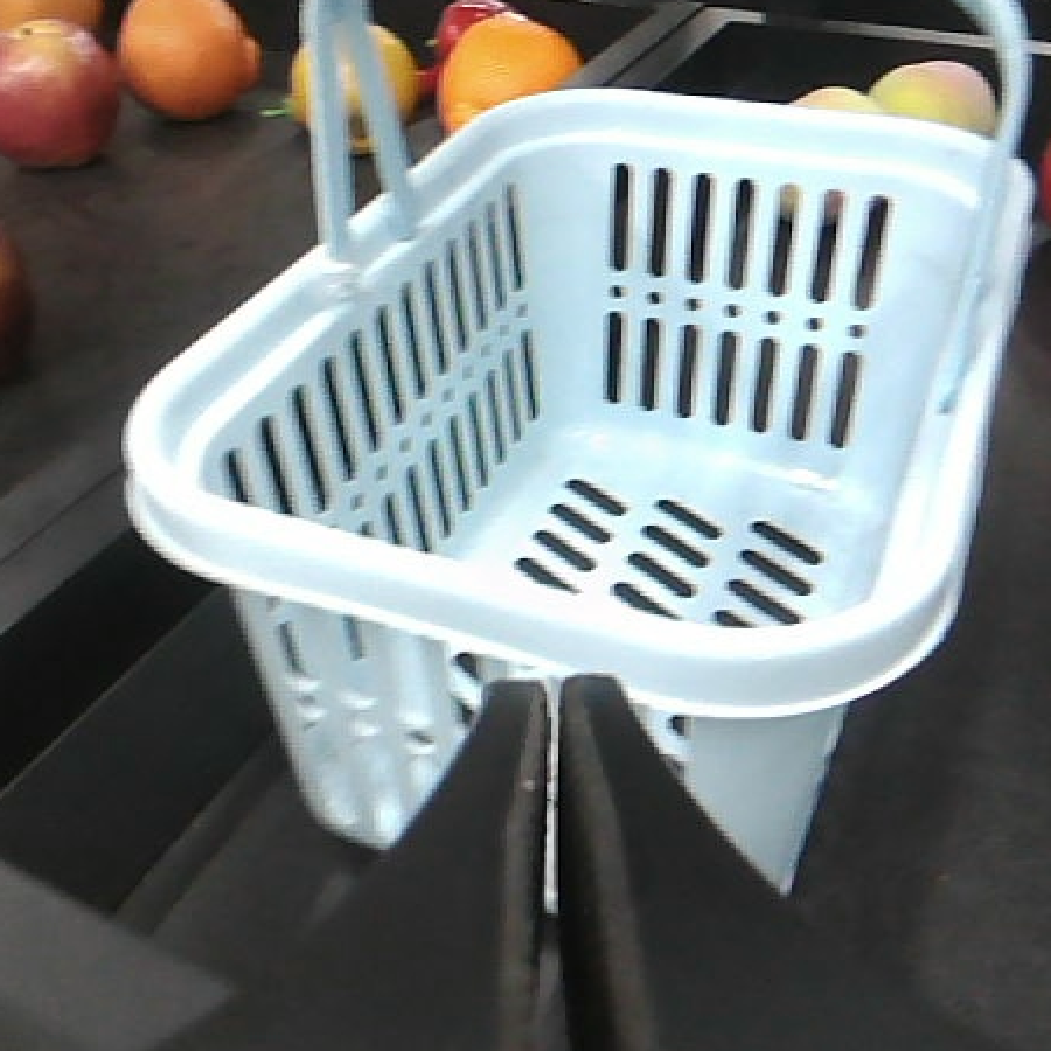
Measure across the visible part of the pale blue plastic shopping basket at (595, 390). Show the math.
Actual size ≈ 20.1 cm
Edges: (189, 347), (985, 433)
Apparent size = sqrt((985 - 189)^2 + (433 - 347)^2) = 801 px
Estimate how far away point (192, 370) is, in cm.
29.6
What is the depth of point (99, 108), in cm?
78.7
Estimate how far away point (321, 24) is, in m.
0.300
